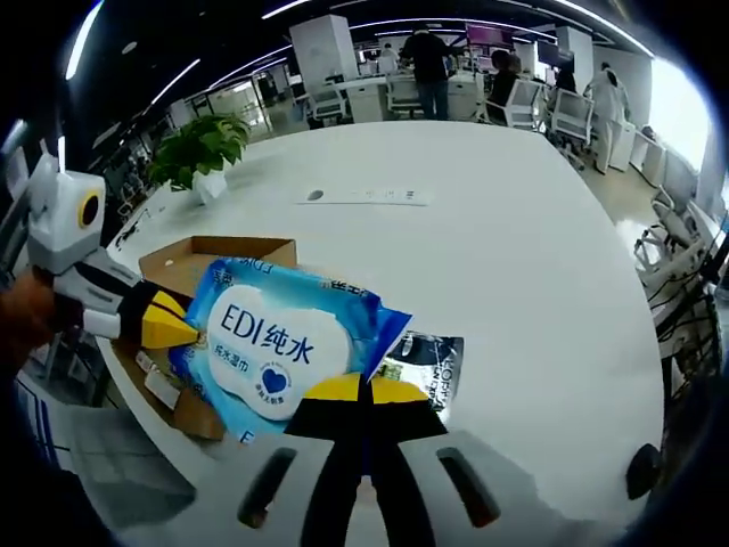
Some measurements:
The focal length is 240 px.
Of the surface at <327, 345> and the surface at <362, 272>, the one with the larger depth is the surface at <362, 272>.
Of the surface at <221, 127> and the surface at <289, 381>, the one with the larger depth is the surface at <221, 127>.
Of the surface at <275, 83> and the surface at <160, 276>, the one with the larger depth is the surface at <275, 83>.
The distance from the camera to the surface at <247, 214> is 21.3 inches.
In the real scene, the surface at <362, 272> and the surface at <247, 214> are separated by 14.8 inches, point to point.
